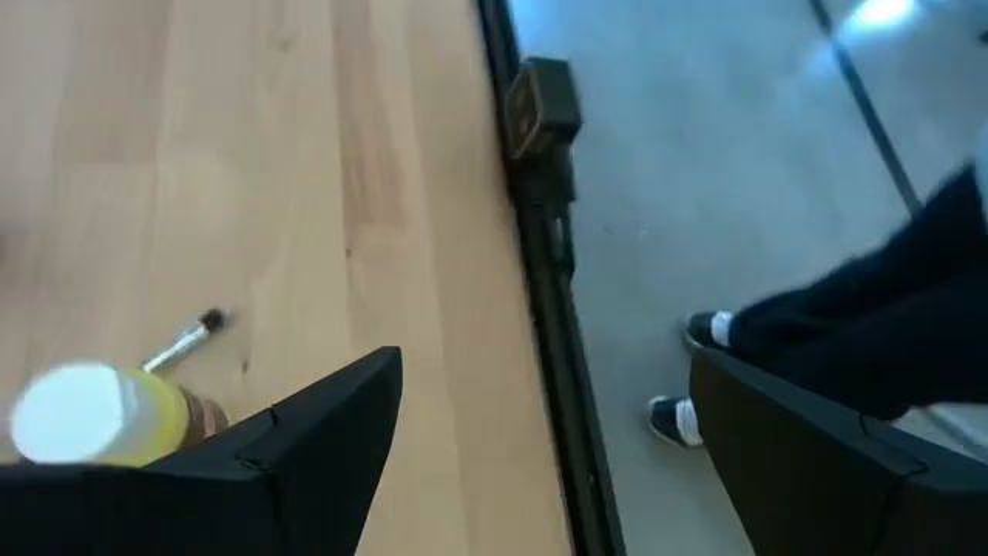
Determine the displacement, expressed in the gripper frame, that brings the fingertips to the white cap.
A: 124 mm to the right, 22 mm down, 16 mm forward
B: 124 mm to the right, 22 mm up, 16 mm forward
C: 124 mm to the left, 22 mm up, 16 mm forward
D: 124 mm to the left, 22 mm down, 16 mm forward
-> D: 124 mm to the left, 22 mm down, 16 mm forward
